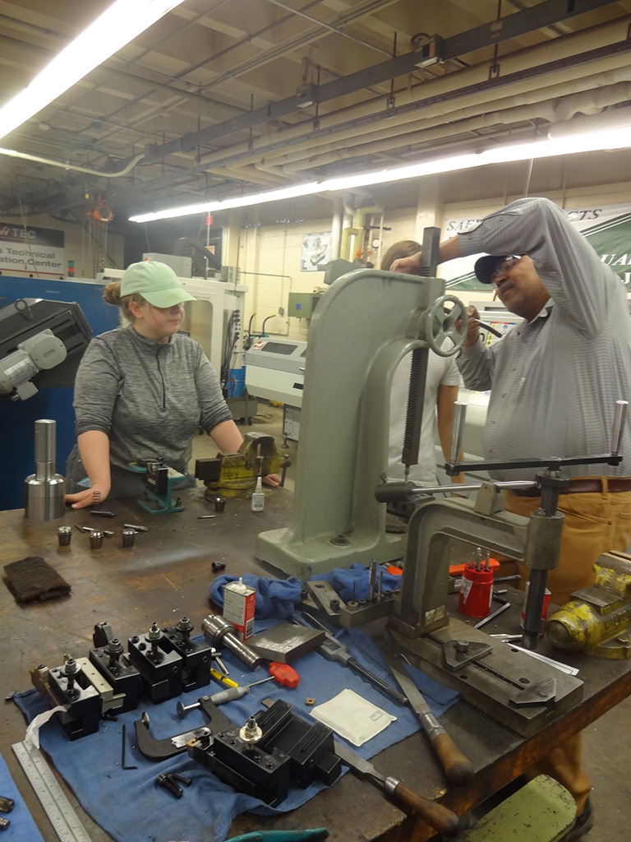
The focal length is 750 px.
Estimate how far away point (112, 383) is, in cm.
214.8
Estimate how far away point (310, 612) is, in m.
1.513
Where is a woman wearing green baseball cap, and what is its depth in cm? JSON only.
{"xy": [143, 392], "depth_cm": 219.4}
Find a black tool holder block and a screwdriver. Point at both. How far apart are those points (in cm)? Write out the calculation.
Black tool holder block: pixel (71, 698), depth ≈ 116.3 cm
Screwdriver: pixel (220, 696), depth ≈ 125.2 cm
Gap across the image ≈ 22.2 cm
Depth gap = 125.2 − 116.3 = 8.9 cm
Distance = √(gap across the image² + depth gap²) = √(22.2² + 8.9²) = 23.9 cm
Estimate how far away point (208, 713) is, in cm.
122.2
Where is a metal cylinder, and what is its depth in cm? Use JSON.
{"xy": [44, 478], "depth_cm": 187.8}
